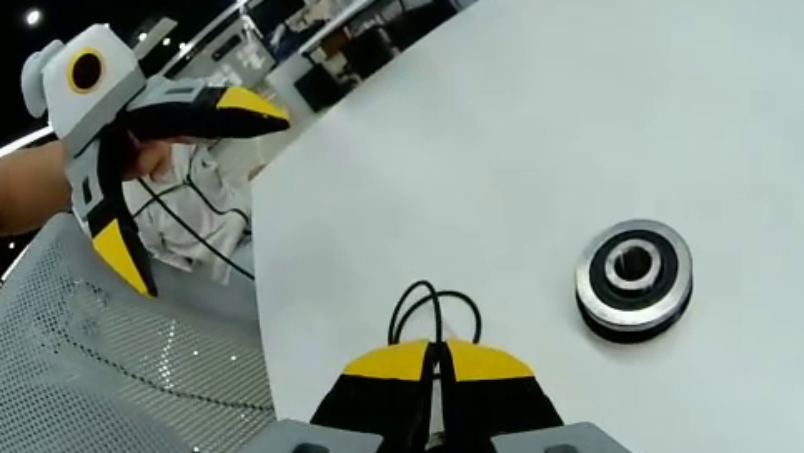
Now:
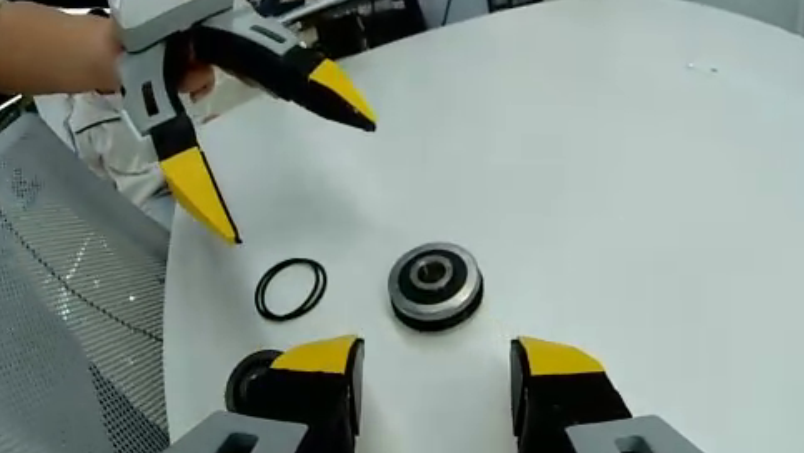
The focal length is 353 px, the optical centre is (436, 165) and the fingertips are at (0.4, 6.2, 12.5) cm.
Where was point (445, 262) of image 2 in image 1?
[643, 245]
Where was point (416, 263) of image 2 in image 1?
[611, 253]
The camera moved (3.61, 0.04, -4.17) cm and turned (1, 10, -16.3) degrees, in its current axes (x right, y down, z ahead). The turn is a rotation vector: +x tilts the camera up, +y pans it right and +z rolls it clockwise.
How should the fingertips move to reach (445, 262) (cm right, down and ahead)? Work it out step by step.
Match in image 1: (643, 245)
Lens distortion: too large to triangulate
Depth by eye ≈ 15.4 cm
Right of the camera = (x − centre x) × depth / focal length = (445 − 436) × 15.4 / 353 = 0.4 cm
Down from the camera = (y − centre y) × depth / focal length = (262 − 165) × 15.4 / 353 = 4.2 cm
From the fingertips = (right, down, depth) − fingertips = (0.4, 4.2, 15.4) − (0.4, 6.2, 12.5) = (0.0, -2.0, 2.9) cm
Would the fingertips close on that exact spot? no
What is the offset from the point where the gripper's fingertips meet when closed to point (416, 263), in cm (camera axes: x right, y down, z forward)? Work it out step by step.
Match in image 1: (611, 253)
Lens distortion: too large to triangulate
Depth by eye ≈ 15.7 cm
Right of the camera = (x − centre x) × depth / focal length = (416 − 436) × 15.7 / 353 = -0.9 cm
Down from the camera = (y − centre y) × depth / focal length = (263 − 165) × 15.7 / 353 = 4.4 cm
From the fingertips = (right, down, depth) − fingertips = (-0.9, 4.4, 15.7) − (0.4, 6.2, 12.5) = (-1.3, -1.8, 3.2) cm
Would the fingertips close on that exact spot? no
